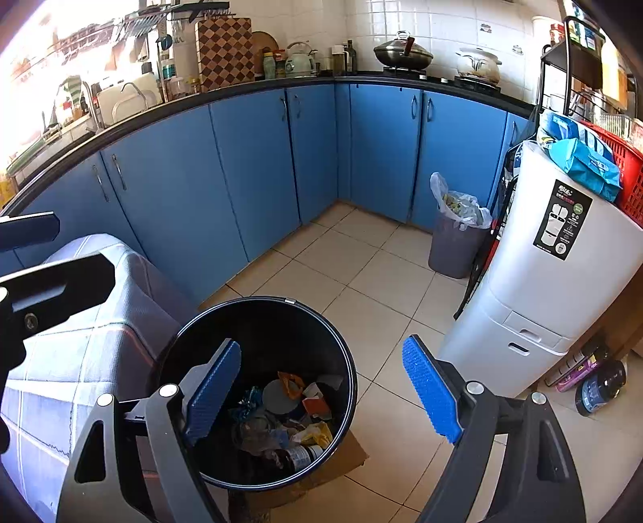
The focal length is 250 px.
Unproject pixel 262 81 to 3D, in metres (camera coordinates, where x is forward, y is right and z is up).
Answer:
(0.693, -0.215, 0.707)

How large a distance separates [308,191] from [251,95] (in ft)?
1.923

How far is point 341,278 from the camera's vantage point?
1048mm

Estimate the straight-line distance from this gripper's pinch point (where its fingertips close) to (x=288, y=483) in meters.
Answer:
0.134

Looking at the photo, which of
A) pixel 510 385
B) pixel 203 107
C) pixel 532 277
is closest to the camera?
pixel 532 277

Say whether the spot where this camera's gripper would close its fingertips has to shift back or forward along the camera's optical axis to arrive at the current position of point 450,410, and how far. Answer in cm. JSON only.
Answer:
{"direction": "back", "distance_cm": 6.6}

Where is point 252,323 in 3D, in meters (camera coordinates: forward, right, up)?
(0.314, -0.091, -0.066)

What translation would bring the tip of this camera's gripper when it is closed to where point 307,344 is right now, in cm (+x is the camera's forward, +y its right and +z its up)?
(19.2, -1.9, -5.9)

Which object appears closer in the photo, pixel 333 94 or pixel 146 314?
pixel 146 314

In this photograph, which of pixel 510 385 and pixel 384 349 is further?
pixel 384 349

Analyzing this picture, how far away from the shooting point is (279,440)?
13.10 inches

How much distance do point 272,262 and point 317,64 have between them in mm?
1216

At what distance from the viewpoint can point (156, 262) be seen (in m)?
0.692

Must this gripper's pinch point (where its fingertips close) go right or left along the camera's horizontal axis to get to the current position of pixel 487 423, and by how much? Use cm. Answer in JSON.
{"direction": "right", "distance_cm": 4.8}

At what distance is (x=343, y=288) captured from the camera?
1005 millimetres

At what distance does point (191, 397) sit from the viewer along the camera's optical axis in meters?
0.067

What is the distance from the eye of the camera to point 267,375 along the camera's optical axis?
406 mm

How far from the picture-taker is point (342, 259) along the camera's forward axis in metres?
1.132

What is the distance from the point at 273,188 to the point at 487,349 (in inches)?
38.73

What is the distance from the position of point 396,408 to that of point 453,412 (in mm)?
709

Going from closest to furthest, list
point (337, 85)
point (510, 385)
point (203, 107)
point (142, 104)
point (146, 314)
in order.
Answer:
point (146, 314) → point (510, 385) → point (203, 107) → point (142, 104) → point (337, 85)

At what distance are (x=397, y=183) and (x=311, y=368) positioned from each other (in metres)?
1.058

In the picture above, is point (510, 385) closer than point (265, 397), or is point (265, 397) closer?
point (265, 397)

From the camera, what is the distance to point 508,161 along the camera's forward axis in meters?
0.671

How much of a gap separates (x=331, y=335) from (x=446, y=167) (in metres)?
1.035

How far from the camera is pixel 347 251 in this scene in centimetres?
116.8

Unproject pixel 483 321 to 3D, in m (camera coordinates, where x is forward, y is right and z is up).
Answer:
(0.507, 0.401, -0.119)
